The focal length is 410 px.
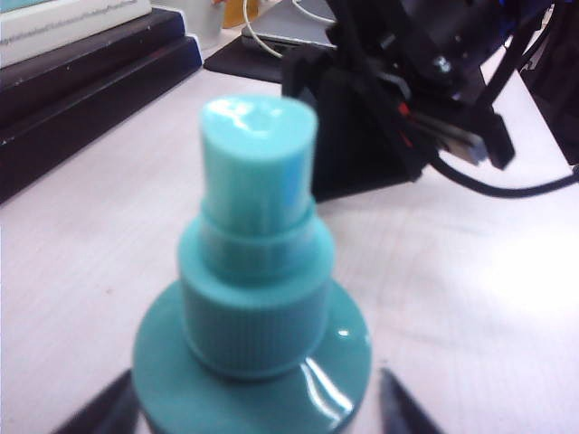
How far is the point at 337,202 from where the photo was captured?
234 mm

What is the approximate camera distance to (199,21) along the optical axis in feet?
1.345

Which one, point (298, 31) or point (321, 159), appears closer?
point (321, 159)

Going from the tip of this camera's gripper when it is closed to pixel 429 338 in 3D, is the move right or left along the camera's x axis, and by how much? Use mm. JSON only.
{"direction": "right", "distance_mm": 62}

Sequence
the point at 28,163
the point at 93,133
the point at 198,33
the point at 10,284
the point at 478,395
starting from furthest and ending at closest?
the point at 198,33 → the point at 93,133 → the point at 28,163 → the point at 10,284 → the point at 478,395

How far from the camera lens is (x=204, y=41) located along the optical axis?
42.5cm

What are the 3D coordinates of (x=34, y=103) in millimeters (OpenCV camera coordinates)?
(-150, -66, 236)

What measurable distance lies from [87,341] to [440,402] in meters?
0.129

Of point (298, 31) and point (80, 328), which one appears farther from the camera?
point (298, 31)

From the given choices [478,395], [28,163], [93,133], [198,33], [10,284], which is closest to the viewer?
[478,395]

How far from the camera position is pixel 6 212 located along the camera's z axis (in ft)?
0.671

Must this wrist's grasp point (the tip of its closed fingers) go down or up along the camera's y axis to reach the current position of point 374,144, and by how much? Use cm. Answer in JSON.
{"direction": "up", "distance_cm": 7.0}

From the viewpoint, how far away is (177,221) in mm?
210

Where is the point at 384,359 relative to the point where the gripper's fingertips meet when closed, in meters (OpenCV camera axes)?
(0.043, 0.016, 0.061)

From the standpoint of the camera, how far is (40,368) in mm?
143

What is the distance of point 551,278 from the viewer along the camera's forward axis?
0.199 meters

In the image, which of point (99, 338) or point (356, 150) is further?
point (356, 150)

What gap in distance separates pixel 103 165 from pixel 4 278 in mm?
91

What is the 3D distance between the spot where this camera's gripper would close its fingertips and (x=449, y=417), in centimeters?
8.2

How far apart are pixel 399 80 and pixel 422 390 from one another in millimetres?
116

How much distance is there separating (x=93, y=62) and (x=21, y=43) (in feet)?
0.138

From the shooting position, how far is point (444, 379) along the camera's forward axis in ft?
0.499

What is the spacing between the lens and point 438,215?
232 millimetres

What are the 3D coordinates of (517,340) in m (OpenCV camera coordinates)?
(0.089, 0.050, 0.168)

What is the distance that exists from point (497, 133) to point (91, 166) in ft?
0.704

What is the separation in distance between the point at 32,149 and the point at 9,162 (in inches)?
0.61

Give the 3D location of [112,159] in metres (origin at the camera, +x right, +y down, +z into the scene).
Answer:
(-0.112, -0.036, 0.251)
